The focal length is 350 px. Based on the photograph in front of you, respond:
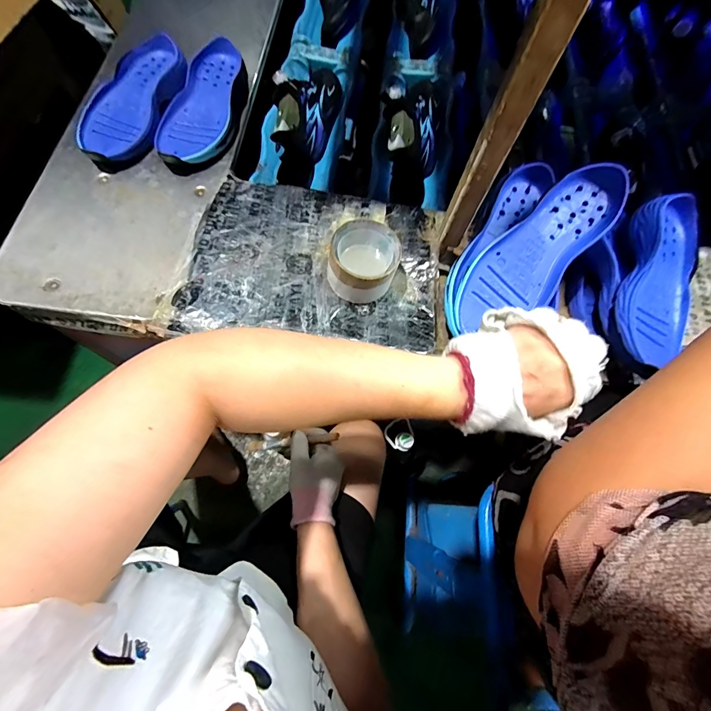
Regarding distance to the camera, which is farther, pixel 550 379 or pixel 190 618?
pixel 550 379

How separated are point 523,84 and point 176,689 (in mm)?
433

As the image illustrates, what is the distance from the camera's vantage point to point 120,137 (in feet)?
1.557

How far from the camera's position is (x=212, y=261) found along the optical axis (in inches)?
16.74

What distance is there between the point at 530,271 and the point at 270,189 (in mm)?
344

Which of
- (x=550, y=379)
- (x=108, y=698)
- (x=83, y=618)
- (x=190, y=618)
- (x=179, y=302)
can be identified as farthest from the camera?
(x=179, y=302)

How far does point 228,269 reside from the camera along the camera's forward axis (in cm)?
42.4

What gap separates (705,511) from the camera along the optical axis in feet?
0.509

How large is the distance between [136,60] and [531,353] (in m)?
0.644

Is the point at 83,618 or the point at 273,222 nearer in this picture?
the point at 83,618

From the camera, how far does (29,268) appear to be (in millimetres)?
401

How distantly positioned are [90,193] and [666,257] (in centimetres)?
70.1

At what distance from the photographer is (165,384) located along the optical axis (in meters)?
0.206

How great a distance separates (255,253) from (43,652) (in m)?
0.392

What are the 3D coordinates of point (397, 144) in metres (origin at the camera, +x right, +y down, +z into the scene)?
(0.064, -0.321, 0.537)

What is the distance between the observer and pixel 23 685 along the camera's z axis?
106mm

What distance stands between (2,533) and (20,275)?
1.278 ft

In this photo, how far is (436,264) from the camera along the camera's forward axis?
1.435ft

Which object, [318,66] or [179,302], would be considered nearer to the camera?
[179,302]

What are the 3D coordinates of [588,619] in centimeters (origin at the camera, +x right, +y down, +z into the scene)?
(10.4, 11.8, 15.7)

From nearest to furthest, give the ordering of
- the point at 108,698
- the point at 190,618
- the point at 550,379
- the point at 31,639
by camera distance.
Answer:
the point at 31,639 → the point at 108,698 → the point at 190,618 → the point at 550,379

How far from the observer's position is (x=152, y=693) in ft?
0.587

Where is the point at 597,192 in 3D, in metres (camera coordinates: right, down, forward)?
(0.250, -0.168, 0.364)
